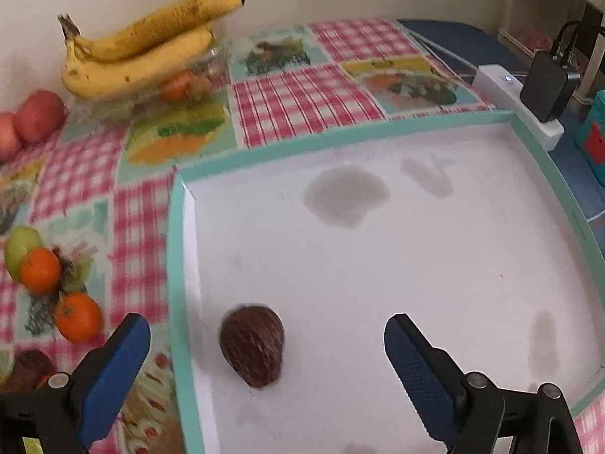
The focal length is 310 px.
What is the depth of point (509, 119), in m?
0.188
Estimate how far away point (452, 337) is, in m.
0.147
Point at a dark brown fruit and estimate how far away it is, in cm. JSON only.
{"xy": [253, 352], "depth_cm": 14.1}
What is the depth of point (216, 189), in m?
0.221
